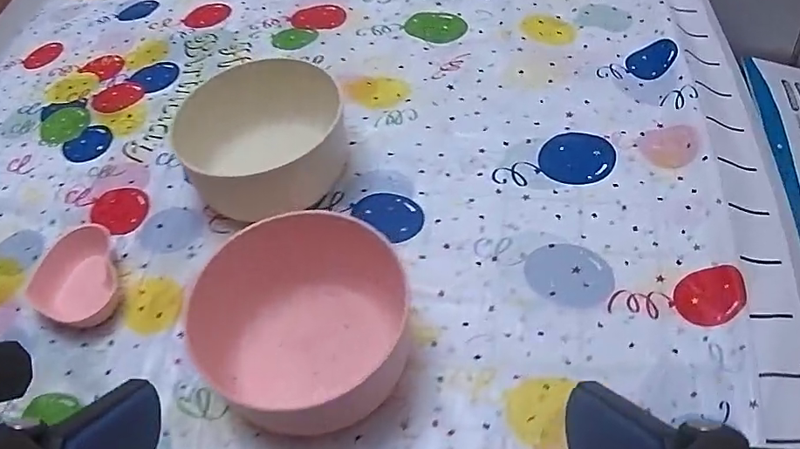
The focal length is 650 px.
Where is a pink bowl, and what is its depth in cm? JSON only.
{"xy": [300, 319], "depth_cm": 36.2}
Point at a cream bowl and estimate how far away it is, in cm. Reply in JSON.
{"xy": [259, 139], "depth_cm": 45.0}
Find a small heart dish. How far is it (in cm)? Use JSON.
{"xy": [73, 288], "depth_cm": 40.2}
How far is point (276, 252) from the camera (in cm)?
34.8
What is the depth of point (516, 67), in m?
0.470
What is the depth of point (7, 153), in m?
0.505
